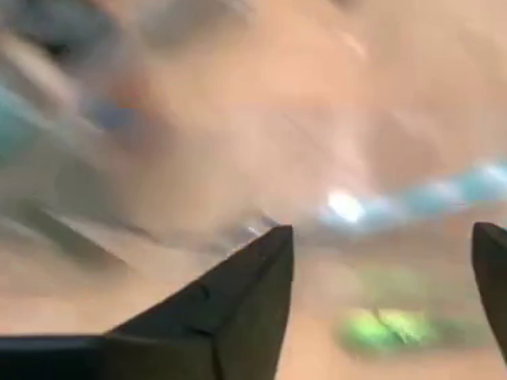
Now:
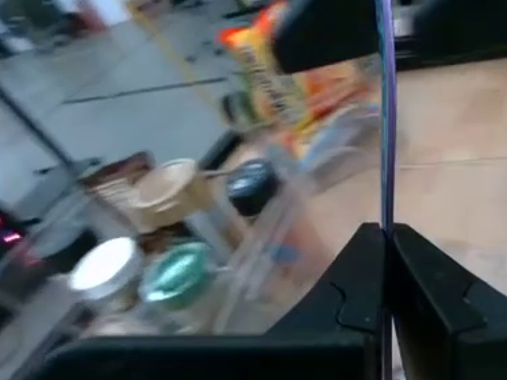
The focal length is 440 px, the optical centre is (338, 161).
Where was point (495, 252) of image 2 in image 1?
[353, 110]
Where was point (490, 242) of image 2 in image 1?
[348, 102]
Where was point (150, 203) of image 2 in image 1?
out of view
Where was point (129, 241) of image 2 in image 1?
out of view
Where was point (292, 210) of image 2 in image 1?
[132, 58]
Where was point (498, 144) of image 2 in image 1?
[348, 15]
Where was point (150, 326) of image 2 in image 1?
out of view
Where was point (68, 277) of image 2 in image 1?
out of view
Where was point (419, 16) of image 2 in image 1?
moved
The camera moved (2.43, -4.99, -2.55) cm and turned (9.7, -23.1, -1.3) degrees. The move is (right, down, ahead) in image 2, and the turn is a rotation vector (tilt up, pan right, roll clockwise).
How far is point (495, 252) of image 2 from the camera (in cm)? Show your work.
Match in image 1: (353, 110)
Lens distortion: small
Without the rotation = (353, 110) rotated by (-9.7, 23.1, 1.3) degrees = (544, 187)
Parallax in y = 187 − 252 = -65 px
Pixels from centre = 187 − 161 = 26 px
Depth = (focal length × move down − pixels from centre × move ahead) / parallax = (440 × (-4.99) − 26 × (-2.55)) / (-65) = (-2195.6 − (-66.3)) / (-65) = -2129.3 / (-65) = 32.8 cm
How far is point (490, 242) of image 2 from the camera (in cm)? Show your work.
Match in image 1: (348, 102)
Lens distortion: small
Without the rotation = (348, 102) rotated by (-9.7, 23.1, 1.3) degrees = (538, 178)
Parallax in y = 178 − 242 = -64 px
Pixels from centre = 178 − 161 = 17 px
Depth = (focal length × move down − pixels from centre × move ahead) / parallax = (440 × (-4.99) − 17 × (-2.55)) / (-64) = (-2195.6 − (-43.35)) / (-64) = -2152.25 / (-64) = 33.6 cm
